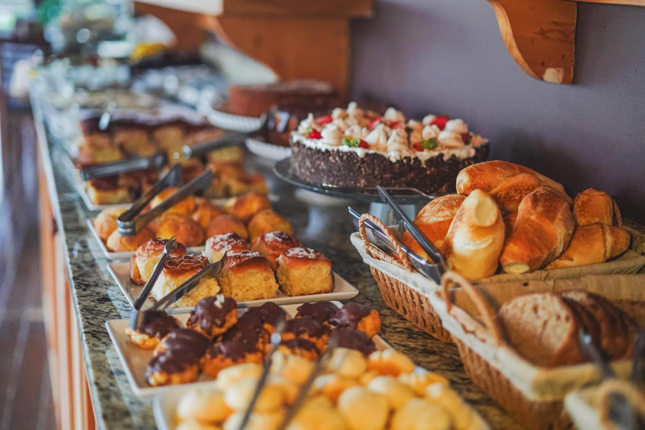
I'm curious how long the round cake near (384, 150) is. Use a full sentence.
The true length of the round cake near (384, 150), not its pixel size, is 29 cm.
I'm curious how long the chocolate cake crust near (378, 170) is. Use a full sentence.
The true length of the chocolate cake crust near (378, 170), not its pixel size, is 29 cm.
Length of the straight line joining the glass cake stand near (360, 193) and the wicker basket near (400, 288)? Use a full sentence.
As the crow flies, the glass cake stand near (360, 193) to the wicker basket near (400, 288) is 26 cm.
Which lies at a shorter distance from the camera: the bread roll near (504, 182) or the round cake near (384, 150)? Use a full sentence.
The nearer to the camera, of the bread roll near (504, 182) and the round cake near (384, 150), is the bread roll.
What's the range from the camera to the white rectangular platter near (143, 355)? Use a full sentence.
The photo places the white rectangular platter near (143, 355) at a depth of 115 cm.
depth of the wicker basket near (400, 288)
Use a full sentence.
The wicker basket near (400, 288) is at a depth of 124 cm.
